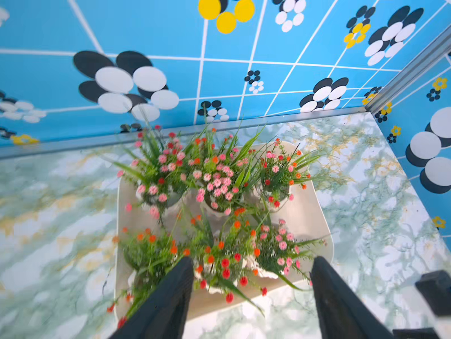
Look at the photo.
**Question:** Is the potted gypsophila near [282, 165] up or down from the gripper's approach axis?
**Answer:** down

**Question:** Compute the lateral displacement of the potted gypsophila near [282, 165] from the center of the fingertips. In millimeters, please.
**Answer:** right by 56

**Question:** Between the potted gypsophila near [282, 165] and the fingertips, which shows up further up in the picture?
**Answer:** the potted gypsophila near [282, 165]

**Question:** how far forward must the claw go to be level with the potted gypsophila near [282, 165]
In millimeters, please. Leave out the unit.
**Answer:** 217

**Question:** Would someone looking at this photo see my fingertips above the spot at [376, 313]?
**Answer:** yes

